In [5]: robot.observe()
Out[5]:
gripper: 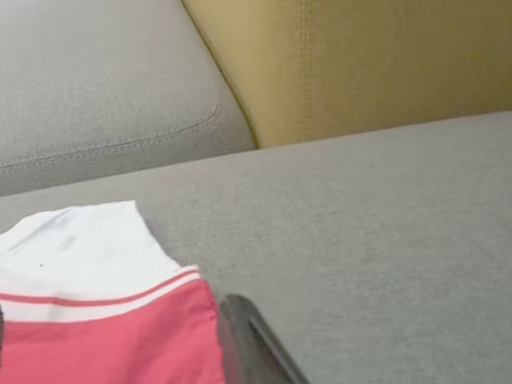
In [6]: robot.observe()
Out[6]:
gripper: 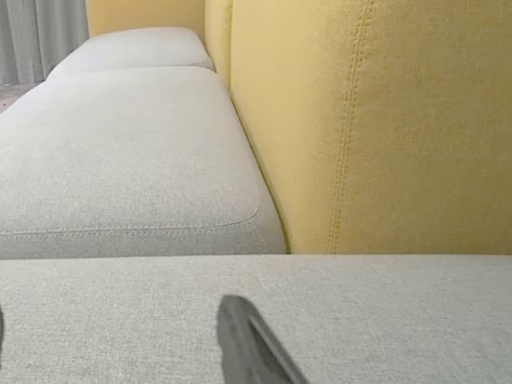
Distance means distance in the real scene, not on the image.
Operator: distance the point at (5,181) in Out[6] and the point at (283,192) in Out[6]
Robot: Measured in 3D, the distance from the point at (5,181) in Out[6] to the point at (283,192) in Out[6] is 37.6 cm.
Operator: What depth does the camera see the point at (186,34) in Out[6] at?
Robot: The point at (186,34) in Out[6] lies at roughly 244.9 cm from the camera.
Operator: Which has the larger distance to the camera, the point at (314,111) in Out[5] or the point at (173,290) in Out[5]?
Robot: As for the point at (314,111) in Out[5] and the point at (173,290) in Out[5], the farther away is the point at (314,111) in Out[5].
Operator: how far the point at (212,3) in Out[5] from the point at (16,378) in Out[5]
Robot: The actual distance between the point at (212,3) in Out[5] and the point at (16,378) in Out[5] is close to 67.0 cm.
